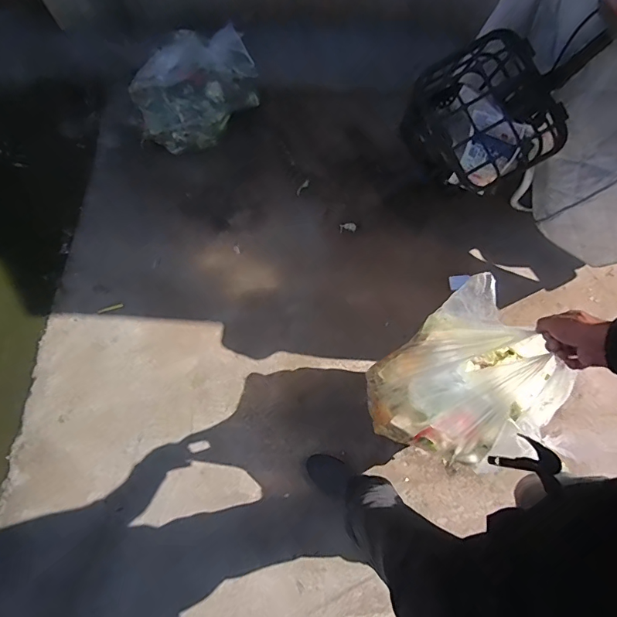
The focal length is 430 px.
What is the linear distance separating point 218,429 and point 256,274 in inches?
23.14

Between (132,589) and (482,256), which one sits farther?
(482,256)

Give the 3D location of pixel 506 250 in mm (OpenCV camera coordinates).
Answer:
(776, -226, 1699)

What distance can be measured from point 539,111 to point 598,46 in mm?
162

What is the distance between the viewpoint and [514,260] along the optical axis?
169.3 centimetres

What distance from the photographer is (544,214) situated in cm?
141.5

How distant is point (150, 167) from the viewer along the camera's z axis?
5.665 feet

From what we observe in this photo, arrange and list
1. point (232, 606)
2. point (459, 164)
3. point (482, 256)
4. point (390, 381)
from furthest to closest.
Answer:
1. point (482, 256)
2. point (232, 606)
3. point (390, 381)
4. point (459, 164)

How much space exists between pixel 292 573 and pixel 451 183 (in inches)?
47.67

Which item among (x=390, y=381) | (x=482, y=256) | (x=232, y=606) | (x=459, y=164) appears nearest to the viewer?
(x=459, y=164)

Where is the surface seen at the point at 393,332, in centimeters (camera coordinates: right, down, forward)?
(31.1, 8.7, 159.1)

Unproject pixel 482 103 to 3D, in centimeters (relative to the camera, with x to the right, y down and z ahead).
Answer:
(44.8, -52.5, 111.2)

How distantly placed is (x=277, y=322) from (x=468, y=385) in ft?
2.831

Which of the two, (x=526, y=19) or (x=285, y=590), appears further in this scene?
(x=285, y=590)

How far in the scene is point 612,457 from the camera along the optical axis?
1.431 meters

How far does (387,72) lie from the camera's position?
169.1 cm

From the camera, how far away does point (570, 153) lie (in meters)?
1.172

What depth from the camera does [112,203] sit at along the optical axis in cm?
169.7

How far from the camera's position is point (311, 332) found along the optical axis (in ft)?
5.418

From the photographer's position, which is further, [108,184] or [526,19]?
[108,184]

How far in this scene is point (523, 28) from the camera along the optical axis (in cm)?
110.4

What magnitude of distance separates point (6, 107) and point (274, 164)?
3.563 ft

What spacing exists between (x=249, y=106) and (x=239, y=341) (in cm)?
97.2
